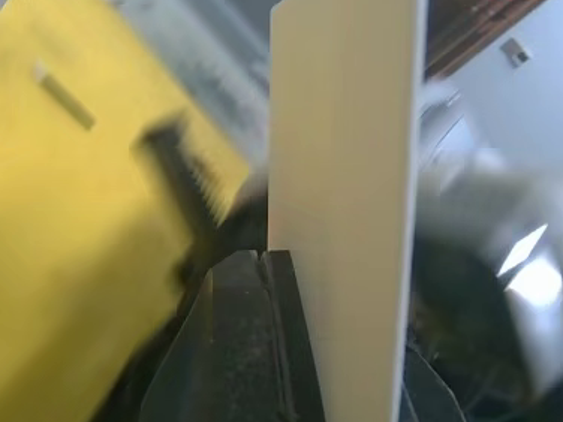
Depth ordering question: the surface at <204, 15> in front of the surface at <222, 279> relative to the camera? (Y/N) N
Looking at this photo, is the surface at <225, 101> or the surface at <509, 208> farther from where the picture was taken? The surface at <225, 101> is more distant.
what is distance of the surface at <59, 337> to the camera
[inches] 8.1 inches or so.
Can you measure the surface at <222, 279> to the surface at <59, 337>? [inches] Roughly 6.1 inches.
